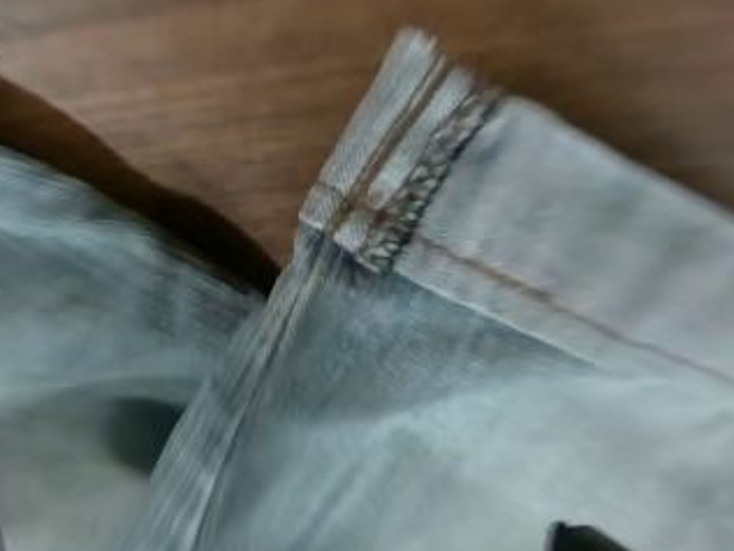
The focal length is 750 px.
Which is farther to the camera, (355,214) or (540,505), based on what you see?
(540,505)

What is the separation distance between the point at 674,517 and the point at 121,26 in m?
0.151

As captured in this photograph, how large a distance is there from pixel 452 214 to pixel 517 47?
0.111 feet

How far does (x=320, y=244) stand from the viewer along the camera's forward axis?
142mm

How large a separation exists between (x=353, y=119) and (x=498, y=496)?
8.4 cm

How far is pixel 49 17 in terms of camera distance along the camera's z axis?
0.469ft

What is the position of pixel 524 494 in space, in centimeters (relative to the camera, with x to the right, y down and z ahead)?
(3.3, 4.6, 16.1)

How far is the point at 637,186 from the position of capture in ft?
0.474

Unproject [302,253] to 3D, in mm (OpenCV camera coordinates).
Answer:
(-13, -4, 146)

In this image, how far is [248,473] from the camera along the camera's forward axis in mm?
148

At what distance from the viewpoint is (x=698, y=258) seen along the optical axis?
14.3cm

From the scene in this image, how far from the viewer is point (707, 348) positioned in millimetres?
147

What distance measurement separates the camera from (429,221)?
0.455 feet

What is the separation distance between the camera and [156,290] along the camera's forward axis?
0.152 metres

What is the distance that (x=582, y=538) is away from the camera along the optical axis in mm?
89

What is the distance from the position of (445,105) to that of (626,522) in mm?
94

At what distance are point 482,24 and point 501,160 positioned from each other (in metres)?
0.026

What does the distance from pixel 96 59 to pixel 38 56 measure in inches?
0.48

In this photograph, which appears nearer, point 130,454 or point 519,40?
point 519,40

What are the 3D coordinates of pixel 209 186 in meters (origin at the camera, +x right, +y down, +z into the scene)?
(-0.033, -0.019, 0.155)

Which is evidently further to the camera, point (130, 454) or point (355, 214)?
point (130, 454)
